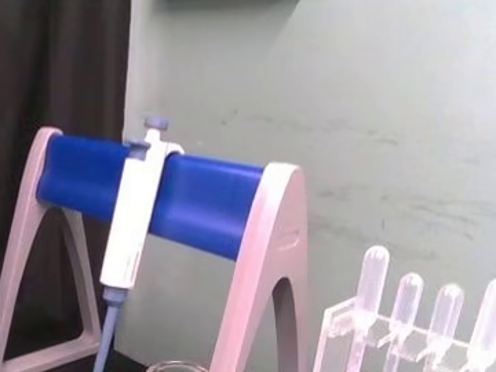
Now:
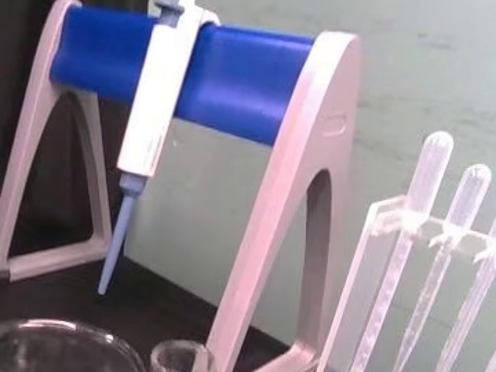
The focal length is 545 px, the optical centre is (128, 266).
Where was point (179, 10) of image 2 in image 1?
[146, 146]
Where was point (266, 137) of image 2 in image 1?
[230, 252]
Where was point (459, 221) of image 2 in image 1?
[403, 318]
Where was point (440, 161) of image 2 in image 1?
[380, 271]
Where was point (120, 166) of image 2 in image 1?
[103, 280]
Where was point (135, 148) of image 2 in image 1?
[115, 264]
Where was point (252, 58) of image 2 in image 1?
[212, 183]
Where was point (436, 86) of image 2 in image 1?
[388, 176]
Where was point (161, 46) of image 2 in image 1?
[133, 176]
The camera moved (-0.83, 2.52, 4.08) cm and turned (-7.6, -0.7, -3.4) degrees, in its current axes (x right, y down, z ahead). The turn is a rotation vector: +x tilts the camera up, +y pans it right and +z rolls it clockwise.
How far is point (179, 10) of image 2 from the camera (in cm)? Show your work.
Same point in image 1: (146, 146)
Lens distortion: small
Without the rotation = (146, 146) rotated by (7.6, 0.7, 3.4) degrees = (163, 69)
Disparity in y = 69 - 10 = 59 px
Pixels from centre = 69 - 266 = -197 px
Depth = (focal length * move down - pixels from centre * move ahead) / disparity = (545 * 2.52 - (-197) * 4.08) / 59 = (1373.4 - (-803.76)) / 59 = 2177.16 / 59 = 36.9 cm
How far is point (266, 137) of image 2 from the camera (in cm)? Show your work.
Same point in image 1: (230, 252)
Lens distortion: small
Without the rotation = (230, 252) rotated by (7.6, 0.7, 3.4) degrees = (241, 185)
Disparity in y = 185 - 137 = 48 px
Pixels from centre = 185 - 266 = -81 px
Depth = (focal length * move down - pixels from centre * move ahead) / disparity = (545 * 2.52 - (-81) * 4.08) / 48 = (1373.4 - (-330.48)) / 48 = 1703.88 / 48 = 35.5 cm
